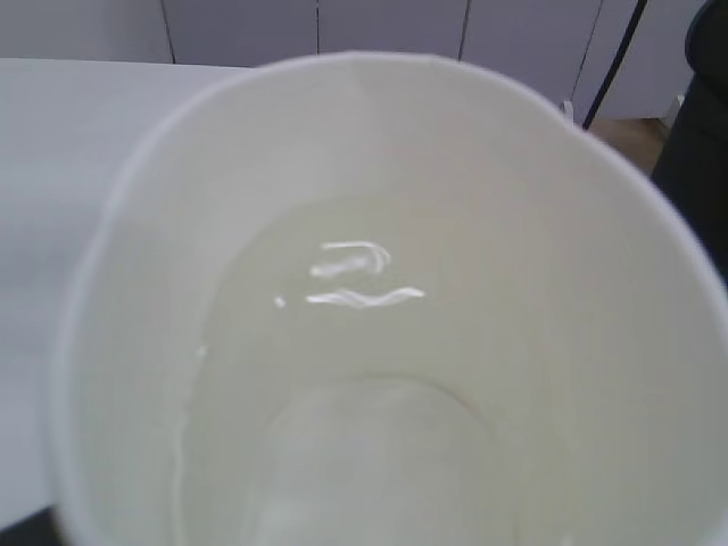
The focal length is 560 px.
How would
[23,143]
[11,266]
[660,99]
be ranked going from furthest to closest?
[660,99], [23,143], [11,266]

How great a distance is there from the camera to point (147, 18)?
127.2cm

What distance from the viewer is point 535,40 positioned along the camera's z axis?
5.327 ft

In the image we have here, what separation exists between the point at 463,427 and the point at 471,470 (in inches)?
0.63

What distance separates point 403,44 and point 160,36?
2.074ft

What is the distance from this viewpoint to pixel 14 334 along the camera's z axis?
301mm

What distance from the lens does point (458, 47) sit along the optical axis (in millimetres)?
1591

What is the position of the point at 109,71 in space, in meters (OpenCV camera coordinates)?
(-0.226, -0.163, 0.502)

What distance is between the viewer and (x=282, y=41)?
4.853ft

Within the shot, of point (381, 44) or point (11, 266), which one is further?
point (381, 44)

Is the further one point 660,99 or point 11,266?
point 660,99

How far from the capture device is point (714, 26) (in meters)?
0.25

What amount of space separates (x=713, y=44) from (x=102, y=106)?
42.4cm

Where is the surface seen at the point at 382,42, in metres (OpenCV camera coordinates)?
(0.051, -0.581, 1.542)

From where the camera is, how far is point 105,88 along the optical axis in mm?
480

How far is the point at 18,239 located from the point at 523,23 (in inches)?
60.06

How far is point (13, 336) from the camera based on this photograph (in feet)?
0.99
